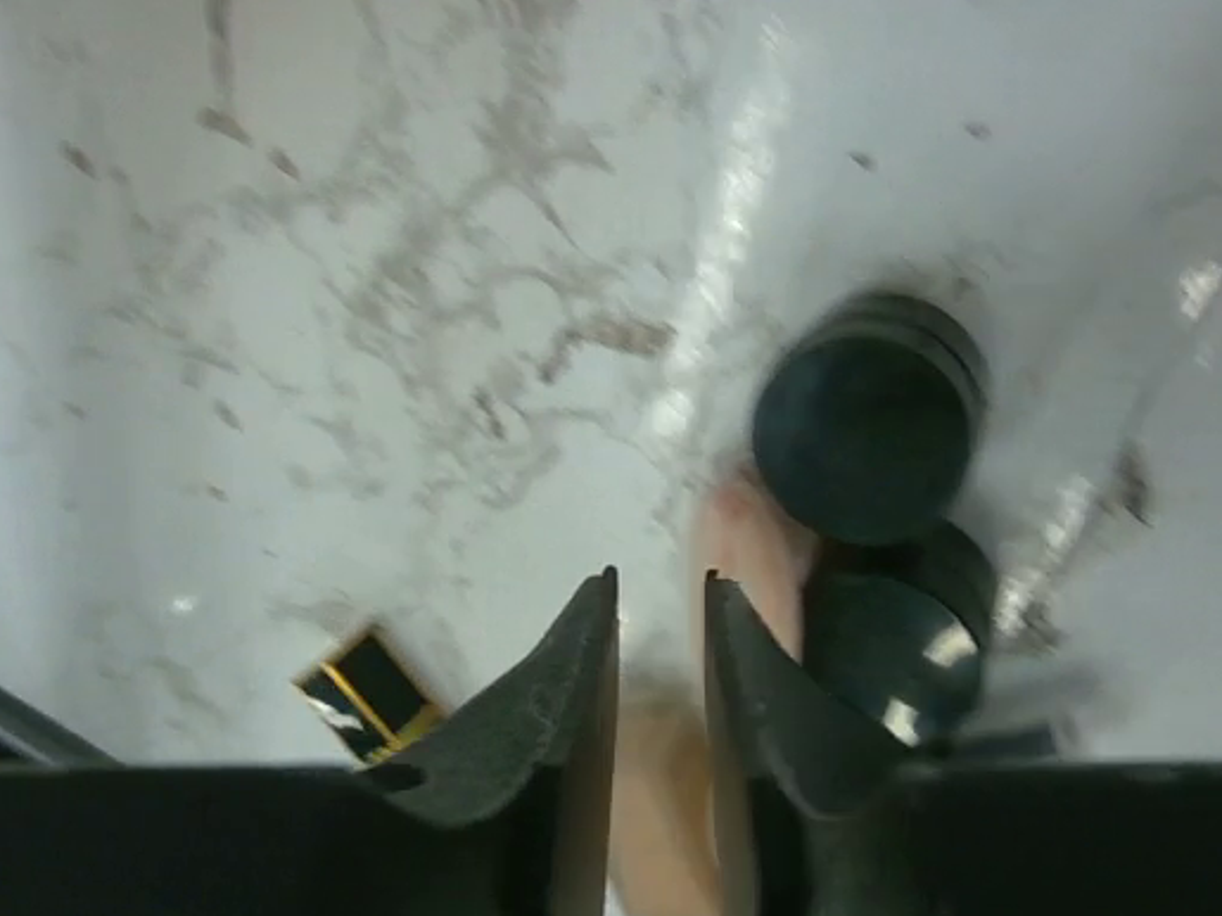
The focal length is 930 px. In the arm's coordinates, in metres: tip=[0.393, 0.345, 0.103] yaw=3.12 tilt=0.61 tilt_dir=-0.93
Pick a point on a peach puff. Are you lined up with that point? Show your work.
Peach puff: pixel (734, 532)
Where the gripper would land if lowered straight down: (761, 480)
Error right in the image ≈ -0.008 m
Error up in the image ≈ -0.017 m
Image right, in the arm's axes = (cos(yaw), sin(yaw)) = (cos(3.12), sin(3.12)) = (-1.000, 0.022)
Image up, in the arm's axes = (-sin(yaw), cos(yaw)) = (-0.022, -1.000)
Move = error right × image right + error up × image up = -0.008 × (-1.000, 0.022) + (-0.017) × (-0.022, -1.000) = (0.008, 0.017) m
New position = tip + move = (0.393, 0.345) + (0.008, 0.017) = (0.401, 0.362) m
Distance to move = √(0.008² + 0.017²) = 0.019 m
Lined up (within 0.02 m)? 0.019 < 0.02, so yes
